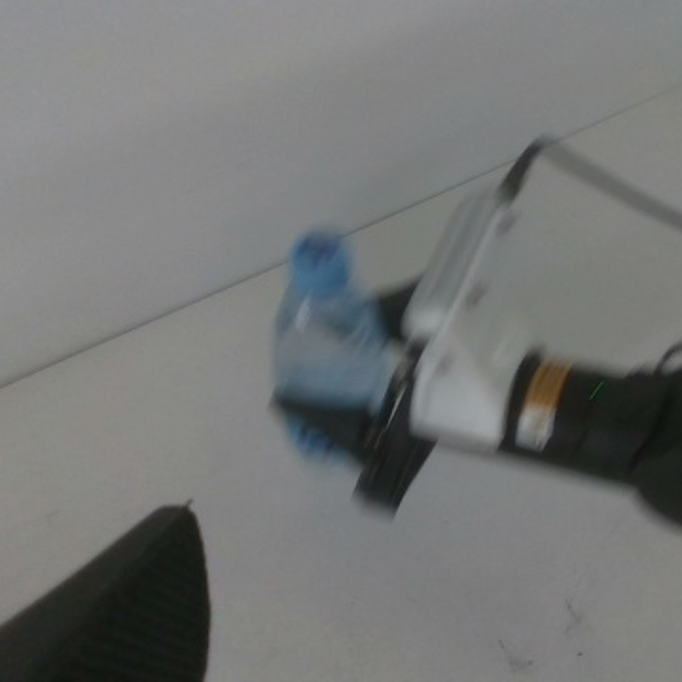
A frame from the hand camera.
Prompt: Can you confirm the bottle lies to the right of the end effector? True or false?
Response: false

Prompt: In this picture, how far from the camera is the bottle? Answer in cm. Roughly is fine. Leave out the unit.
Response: 45

